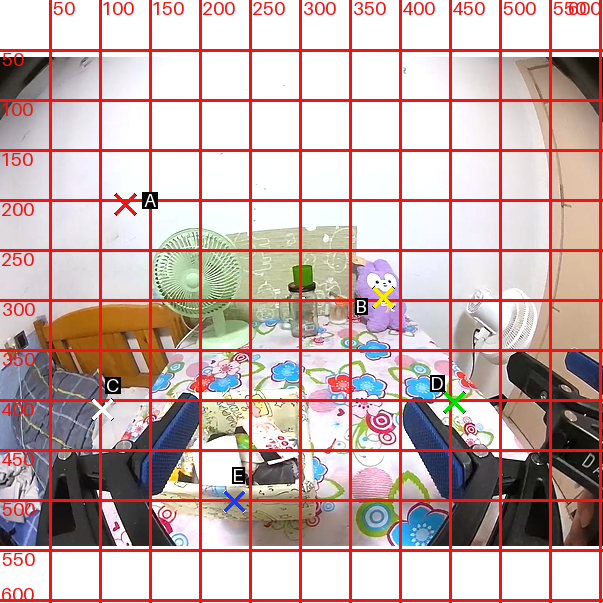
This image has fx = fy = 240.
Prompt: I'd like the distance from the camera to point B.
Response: approx. 25.7 in

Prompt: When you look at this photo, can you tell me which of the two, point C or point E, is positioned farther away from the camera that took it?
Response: point C

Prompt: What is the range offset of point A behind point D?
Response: approx. 9.9 in

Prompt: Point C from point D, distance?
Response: approx. 41.8 in

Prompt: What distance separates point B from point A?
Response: approx. 34.3 in

